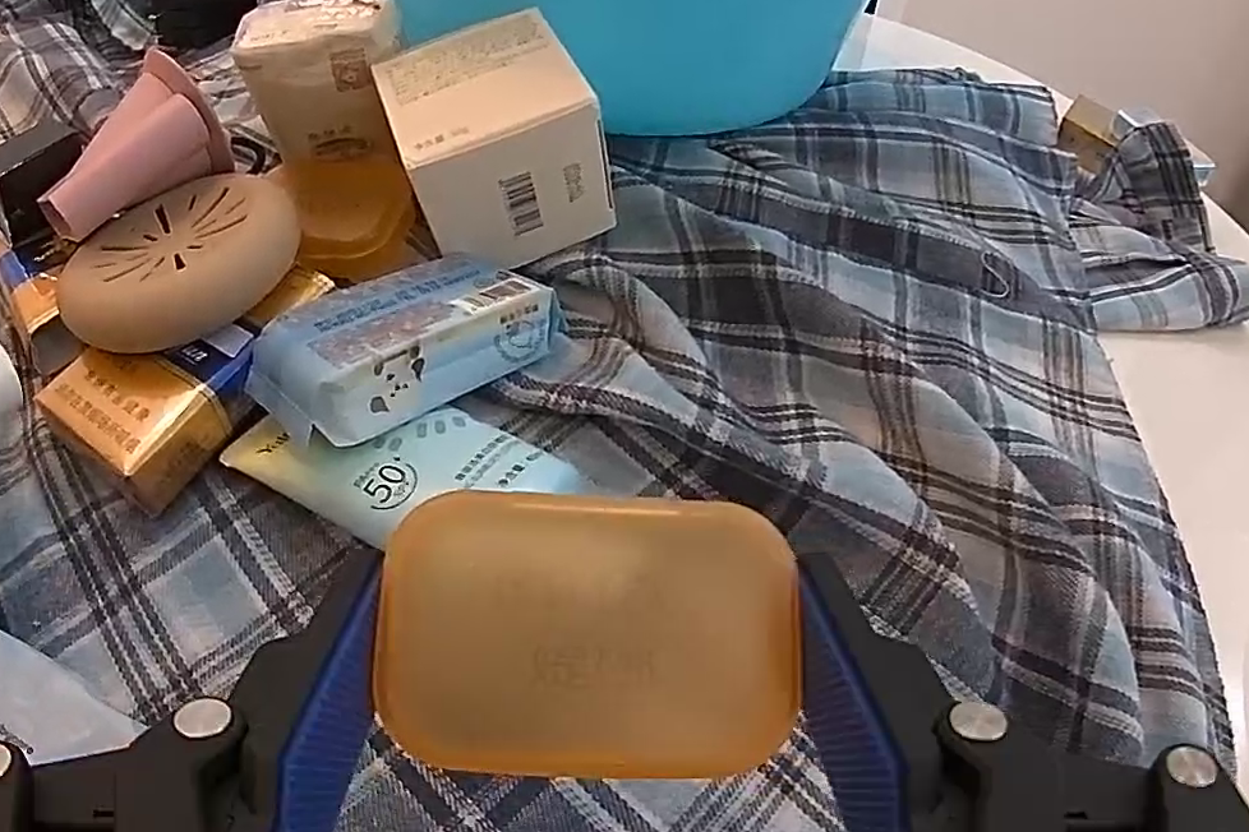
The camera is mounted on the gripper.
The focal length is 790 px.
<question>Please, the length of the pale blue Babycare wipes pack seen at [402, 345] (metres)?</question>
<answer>0.080</answer>
